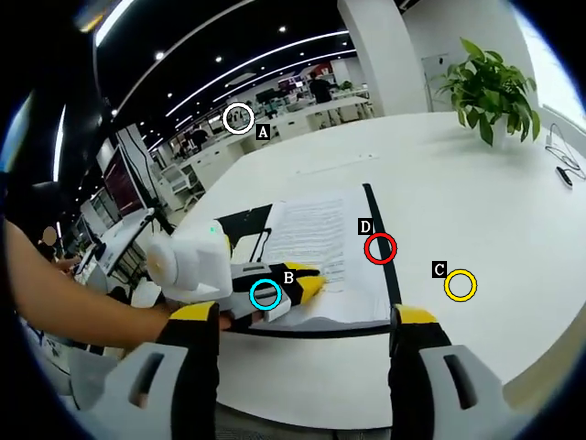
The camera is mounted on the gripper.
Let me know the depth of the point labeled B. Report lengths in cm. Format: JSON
{"value_cm": 18.8}
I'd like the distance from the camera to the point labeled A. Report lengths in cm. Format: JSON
{"value_cm": 502.9}
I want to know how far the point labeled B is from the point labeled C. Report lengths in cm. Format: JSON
{"value_cm": 23.3}
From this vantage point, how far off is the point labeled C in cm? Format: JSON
{"value_cm": 16.8}
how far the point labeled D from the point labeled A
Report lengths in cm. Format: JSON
{"value_cm": 610.3}
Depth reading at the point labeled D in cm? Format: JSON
{"value_cm": 25.9}
